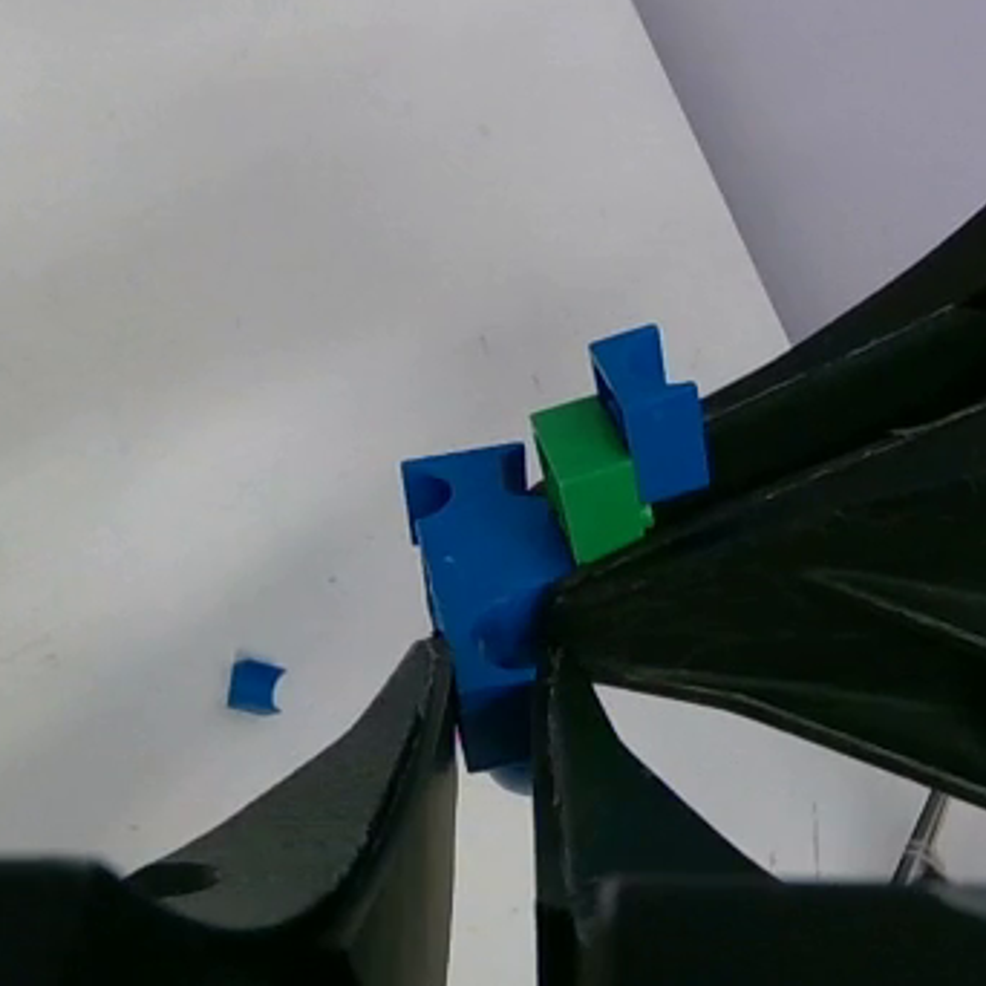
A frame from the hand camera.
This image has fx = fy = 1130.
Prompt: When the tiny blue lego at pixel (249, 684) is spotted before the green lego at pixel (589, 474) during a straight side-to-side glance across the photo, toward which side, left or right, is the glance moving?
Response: right

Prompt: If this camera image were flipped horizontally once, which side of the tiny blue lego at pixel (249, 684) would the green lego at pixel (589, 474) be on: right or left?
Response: left

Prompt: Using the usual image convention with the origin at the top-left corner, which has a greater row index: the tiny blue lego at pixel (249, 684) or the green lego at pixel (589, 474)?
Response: the tiny blue lego

